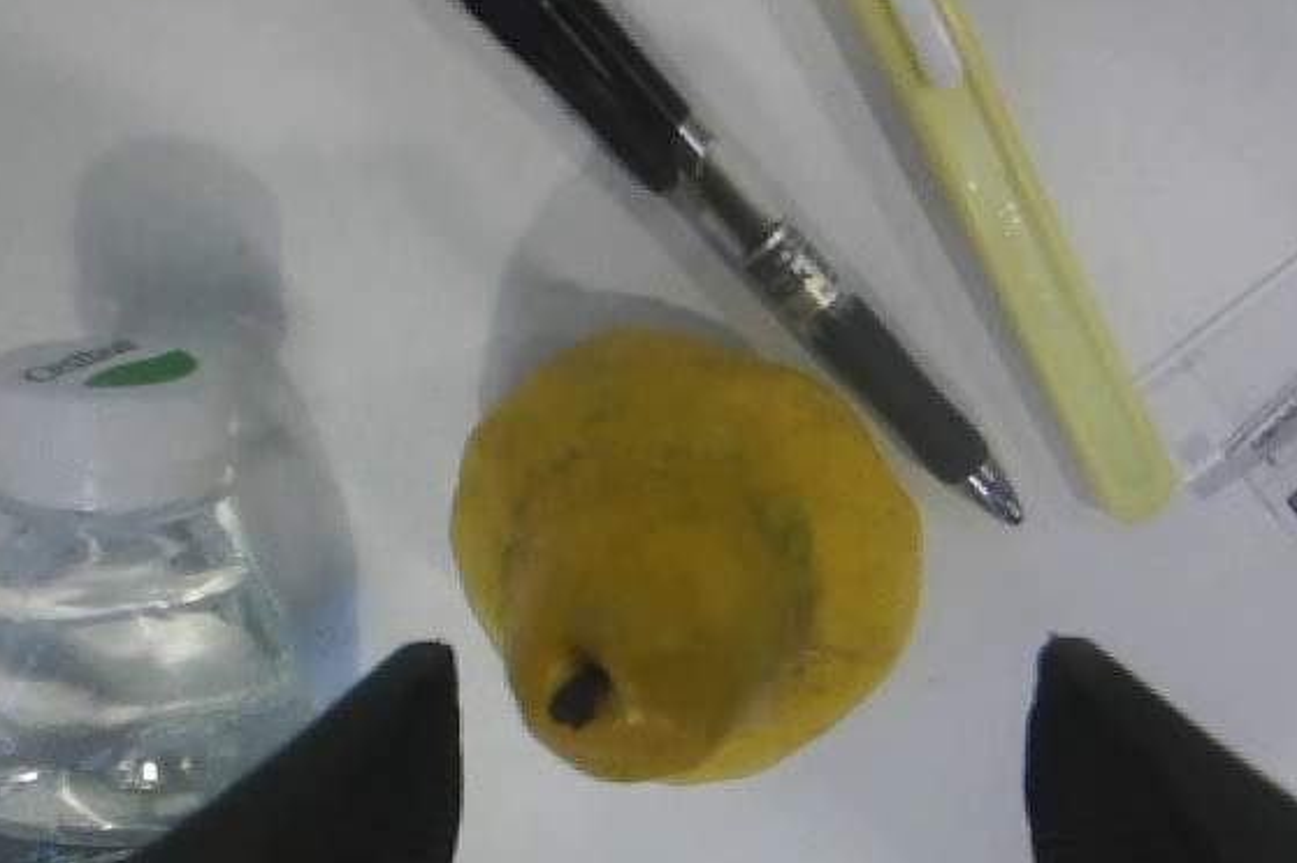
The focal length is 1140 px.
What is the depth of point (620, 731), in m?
0.129
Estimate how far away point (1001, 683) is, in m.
0.232
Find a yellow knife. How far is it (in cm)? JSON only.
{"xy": [1003, 228], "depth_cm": 19.2}
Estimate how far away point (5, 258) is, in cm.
18.8
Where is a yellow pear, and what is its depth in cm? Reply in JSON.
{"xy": [680, 555], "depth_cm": 13.8}
